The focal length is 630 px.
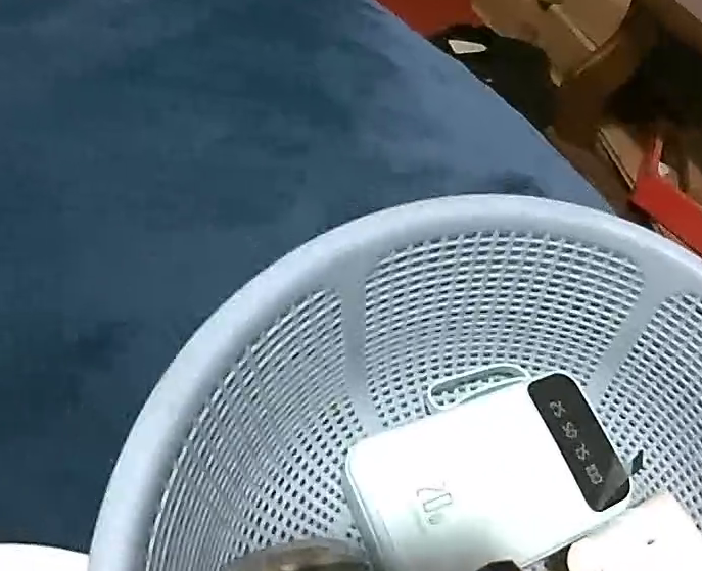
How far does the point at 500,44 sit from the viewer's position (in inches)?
48.41

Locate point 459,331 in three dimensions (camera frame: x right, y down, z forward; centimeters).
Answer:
(4.1, 1.6, 23.2)

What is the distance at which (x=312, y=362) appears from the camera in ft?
0.653

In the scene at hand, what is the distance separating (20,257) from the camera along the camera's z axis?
257 mm

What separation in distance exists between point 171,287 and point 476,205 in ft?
0.424

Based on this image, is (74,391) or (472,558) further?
(74,391)

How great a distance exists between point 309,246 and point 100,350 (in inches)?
4.17

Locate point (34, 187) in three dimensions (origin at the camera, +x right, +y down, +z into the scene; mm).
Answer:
(-153, -54, 282)

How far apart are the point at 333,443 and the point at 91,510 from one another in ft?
0.297

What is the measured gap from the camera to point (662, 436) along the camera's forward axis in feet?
0.756

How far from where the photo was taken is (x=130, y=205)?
0.279 metres

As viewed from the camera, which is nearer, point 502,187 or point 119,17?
point 502,187

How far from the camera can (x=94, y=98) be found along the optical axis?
1.063ft

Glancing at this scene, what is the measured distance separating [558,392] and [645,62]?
2.871 feet

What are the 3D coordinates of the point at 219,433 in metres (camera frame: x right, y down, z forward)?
(-0.036, 0.041, 0.166)

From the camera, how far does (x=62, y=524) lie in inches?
7.57

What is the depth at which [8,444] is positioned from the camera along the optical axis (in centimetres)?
20.7

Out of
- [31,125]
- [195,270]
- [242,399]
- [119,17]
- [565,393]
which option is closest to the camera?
[242,399]

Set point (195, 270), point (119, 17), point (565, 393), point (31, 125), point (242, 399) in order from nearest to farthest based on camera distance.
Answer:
1. point (242, 399)
2. point (565, 393)
3. point (195, 270)
4. point (31, 125)
5. point (119, 17)

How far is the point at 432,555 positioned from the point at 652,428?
11.5cm

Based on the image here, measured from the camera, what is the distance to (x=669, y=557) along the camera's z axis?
18.2 centimetres

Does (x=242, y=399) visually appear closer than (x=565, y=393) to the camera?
Yes

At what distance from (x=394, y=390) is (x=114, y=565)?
0.130 meters
